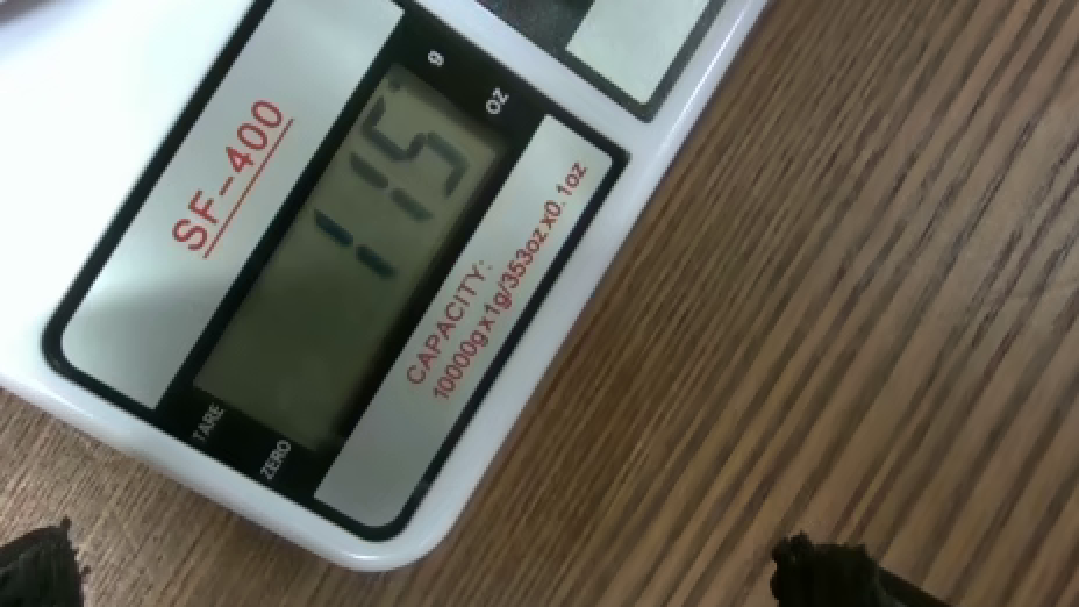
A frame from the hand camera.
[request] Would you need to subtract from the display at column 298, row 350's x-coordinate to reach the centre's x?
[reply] No.
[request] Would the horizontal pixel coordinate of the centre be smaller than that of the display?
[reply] No.
